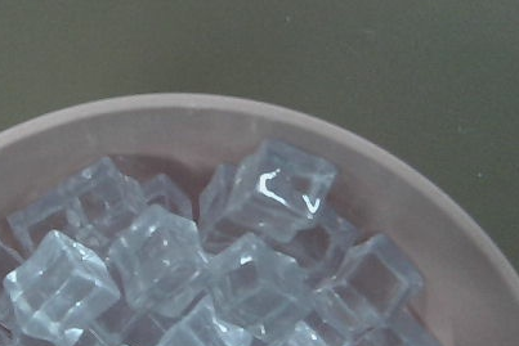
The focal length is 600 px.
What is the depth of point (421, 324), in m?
0.181
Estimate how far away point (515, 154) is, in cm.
24.2
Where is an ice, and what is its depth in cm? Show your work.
Location: (61, 290)
Opposite edges: (20, 329), (96, 253)
Size in pixels = √((96 - 20)² + (329 - 253)²) = 107 px
Real size ≈ 3.3 cm
Depth = focal length · real size / size in pixels = 600 · 3.3 / 107 = 18.5 cm
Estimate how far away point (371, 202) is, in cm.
17.2
